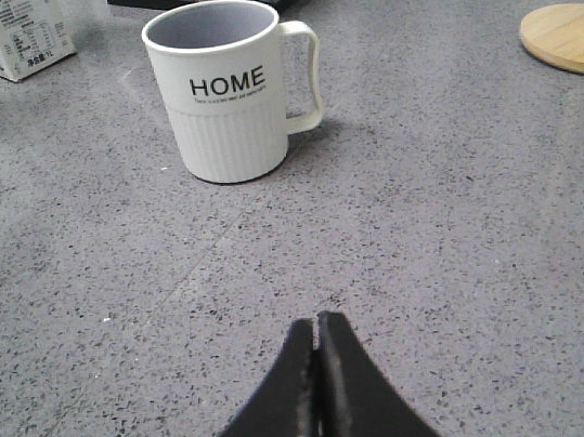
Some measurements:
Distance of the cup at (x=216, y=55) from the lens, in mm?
Somewhere near 282 mm.
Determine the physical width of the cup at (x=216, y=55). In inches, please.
It measures about 3.9 in.
